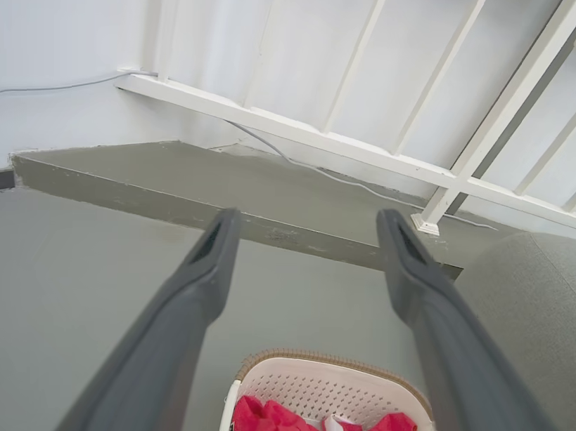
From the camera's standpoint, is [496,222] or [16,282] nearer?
[16,282]

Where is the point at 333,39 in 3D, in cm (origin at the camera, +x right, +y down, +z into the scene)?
(12.3, -47.6, 90.3)

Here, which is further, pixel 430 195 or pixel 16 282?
pixel 430 195

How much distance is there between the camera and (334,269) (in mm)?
830

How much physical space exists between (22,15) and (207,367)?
2.107ft

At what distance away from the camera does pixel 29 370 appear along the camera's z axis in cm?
47.4

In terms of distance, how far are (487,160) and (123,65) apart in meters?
1.050

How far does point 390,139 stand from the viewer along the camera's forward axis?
1.070 m

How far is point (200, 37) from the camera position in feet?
2.544

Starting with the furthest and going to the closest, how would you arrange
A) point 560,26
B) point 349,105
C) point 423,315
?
point 349,105 → point 560,26 → point 423,315

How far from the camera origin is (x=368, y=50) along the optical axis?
2.982 feet

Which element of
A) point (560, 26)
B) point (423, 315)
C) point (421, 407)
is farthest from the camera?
point (560, 26)

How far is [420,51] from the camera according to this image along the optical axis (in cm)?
91.6

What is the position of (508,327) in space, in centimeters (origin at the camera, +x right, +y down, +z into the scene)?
(35.7, 18.2, 54.8)

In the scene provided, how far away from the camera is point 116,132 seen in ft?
2.597

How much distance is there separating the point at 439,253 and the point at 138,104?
836 millimetres

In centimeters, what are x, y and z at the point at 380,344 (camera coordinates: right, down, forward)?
(18.8, 26.1, 70.1)

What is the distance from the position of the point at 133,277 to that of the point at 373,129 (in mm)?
783

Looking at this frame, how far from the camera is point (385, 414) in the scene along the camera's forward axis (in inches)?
20.42

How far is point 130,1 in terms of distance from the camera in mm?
626

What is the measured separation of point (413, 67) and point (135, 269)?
874 mm

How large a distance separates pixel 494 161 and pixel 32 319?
4.017ft
